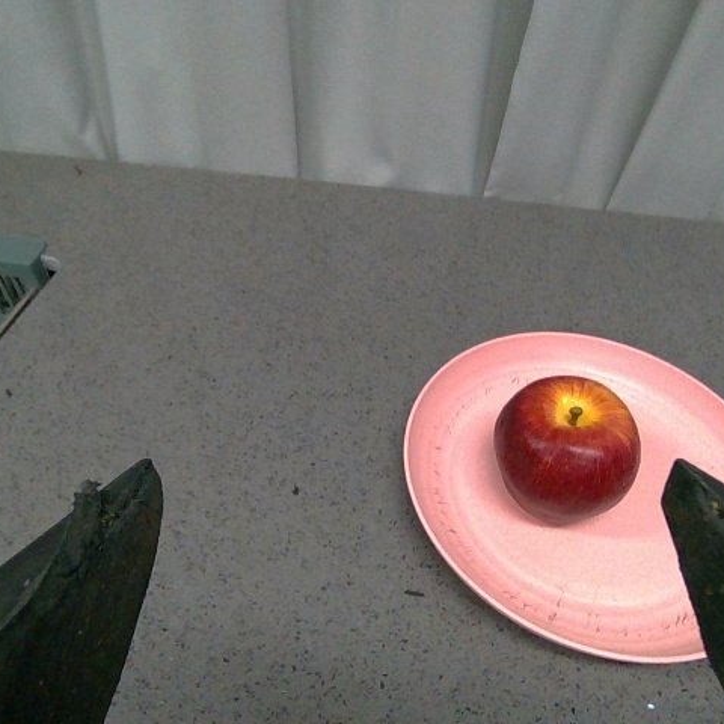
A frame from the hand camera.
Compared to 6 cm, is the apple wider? yes
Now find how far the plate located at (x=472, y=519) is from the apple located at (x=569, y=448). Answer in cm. roughly 7.8 cm
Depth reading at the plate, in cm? roughly 35.8 cm
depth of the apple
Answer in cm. roughly 31.3 cm
